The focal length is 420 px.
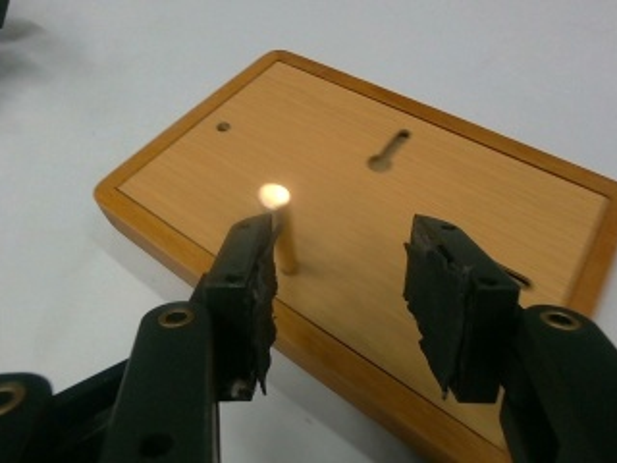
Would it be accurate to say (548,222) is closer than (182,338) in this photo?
No

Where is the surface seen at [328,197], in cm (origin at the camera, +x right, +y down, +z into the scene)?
(0.8, -1.3, 16.1)

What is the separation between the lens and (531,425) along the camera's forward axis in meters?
0.066

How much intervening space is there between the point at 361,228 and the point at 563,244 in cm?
7.1

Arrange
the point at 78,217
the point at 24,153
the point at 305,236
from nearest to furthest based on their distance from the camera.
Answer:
the point at 305,236, the point at 78,217, the point at 24,153

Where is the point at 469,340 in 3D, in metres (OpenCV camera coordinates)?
(0.029, 0.019, 0.075)

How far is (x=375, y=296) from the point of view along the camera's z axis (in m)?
0.138

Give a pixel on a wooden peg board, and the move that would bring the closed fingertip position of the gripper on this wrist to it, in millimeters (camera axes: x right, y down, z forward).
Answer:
(365, 222), offset (14, -10, 42)

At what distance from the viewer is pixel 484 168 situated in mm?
168

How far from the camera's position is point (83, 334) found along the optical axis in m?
0.150

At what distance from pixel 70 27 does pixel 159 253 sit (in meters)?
0.212

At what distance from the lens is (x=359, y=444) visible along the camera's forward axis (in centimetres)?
12.9

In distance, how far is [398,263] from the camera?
0.145 m

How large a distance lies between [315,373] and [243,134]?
0.340ft

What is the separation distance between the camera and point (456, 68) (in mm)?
240

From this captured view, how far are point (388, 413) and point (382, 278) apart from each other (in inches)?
1.68

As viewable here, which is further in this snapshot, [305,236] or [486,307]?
[305,236]

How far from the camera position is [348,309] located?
0.136m
